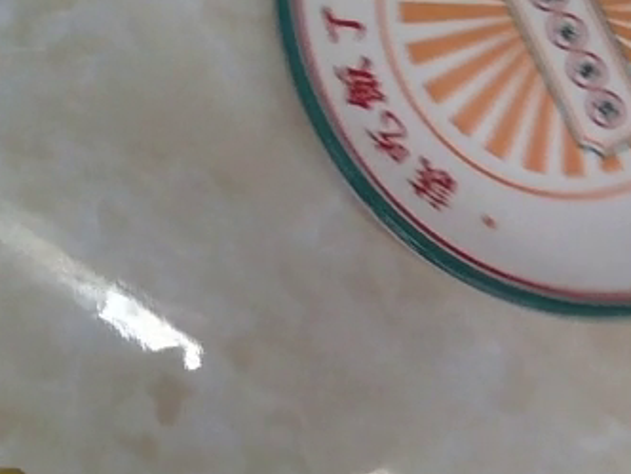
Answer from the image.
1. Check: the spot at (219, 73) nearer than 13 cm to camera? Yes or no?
No
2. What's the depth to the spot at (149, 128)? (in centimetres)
It's roughly 22.9 cm from the lens.
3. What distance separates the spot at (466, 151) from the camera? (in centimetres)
Looks like 23.0 cm.
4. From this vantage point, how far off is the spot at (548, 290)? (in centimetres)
Maybe 21.4 cm.
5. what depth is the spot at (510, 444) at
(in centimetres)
Around 23.0 cm.
